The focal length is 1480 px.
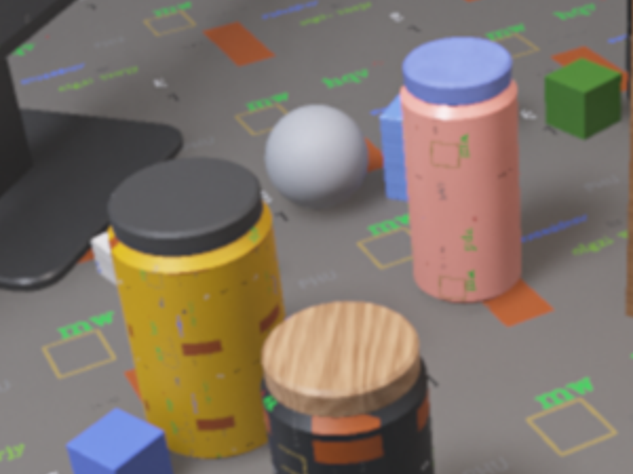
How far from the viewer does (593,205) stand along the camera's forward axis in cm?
99.5

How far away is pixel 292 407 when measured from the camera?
0.633 metres

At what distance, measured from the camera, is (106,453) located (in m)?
0.768

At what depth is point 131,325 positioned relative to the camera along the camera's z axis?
2.557ft

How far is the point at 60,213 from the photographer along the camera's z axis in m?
1.036

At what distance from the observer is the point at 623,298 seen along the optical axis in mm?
901

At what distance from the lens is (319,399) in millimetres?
622

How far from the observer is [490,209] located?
0.873 m

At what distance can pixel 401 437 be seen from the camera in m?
0.638
